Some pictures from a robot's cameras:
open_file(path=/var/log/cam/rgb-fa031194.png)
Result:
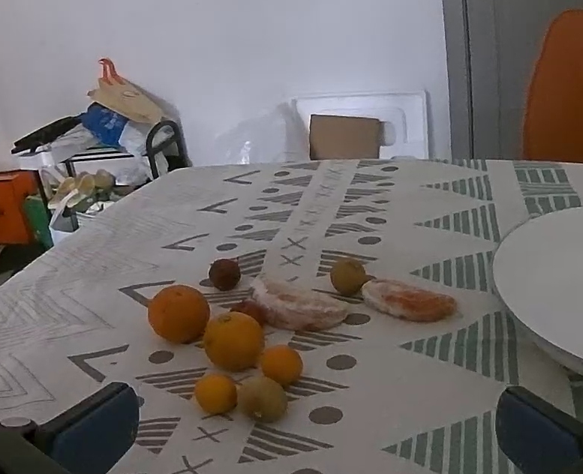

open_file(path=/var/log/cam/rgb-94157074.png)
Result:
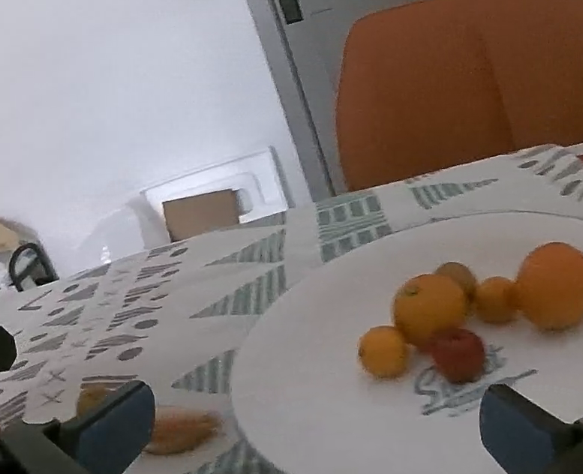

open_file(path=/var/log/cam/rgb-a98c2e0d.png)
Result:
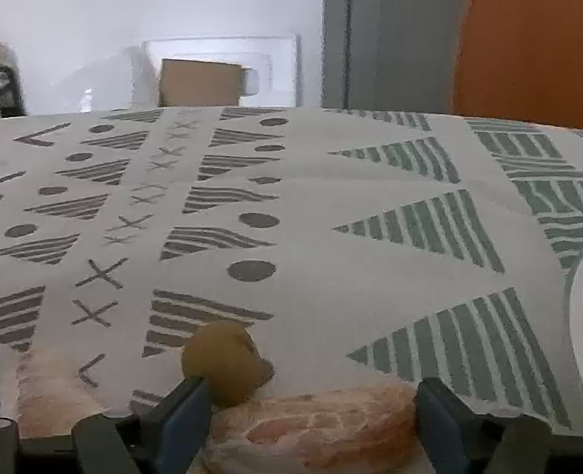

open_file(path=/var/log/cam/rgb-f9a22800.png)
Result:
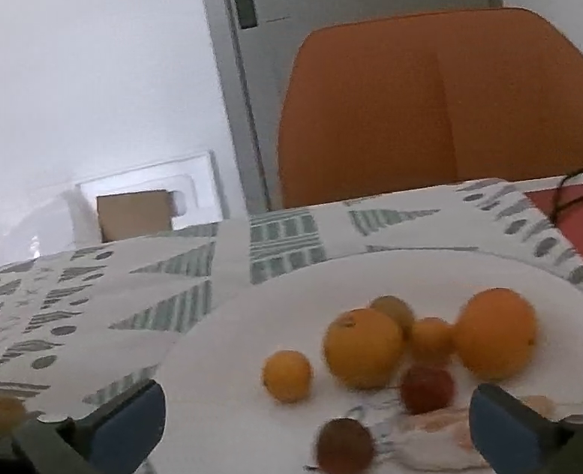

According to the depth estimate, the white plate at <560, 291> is 0.240 meters from the camera.
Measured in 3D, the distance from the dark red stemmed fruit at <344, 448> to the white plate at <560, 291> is 0.125 meters.
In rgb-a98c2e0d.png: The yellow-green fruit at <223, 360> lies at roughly 0.167 meters from the camera.
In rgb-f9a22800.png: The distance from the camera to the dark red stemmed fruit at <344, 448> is 0.206 meters.
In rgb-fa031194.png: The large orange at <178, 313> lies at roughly 0.369 meters from the camera.
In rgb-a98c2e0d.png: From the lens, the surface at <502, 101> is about 0.542 meters away.
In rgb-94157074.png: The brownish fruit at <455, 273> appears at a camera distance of 0.282 meters.
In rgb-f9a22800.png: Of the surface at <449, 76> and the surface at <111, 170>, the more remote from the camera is the surface at <111, 170>.
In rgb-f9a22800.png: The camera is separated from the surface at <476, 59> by 0.714 meters.
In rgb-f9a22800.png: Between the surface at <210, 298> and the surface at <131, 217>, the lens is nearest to the surface at <210, 298>.
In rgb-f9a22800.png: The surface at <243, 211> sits 1.751 meters from the camera.
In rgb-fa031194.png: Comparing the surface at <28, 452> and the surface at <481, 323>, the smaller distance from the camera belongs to the surface at <28, 452>.
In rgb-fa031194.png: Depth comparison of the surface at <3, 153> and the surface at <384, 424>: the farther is the surface at <3, 153>.
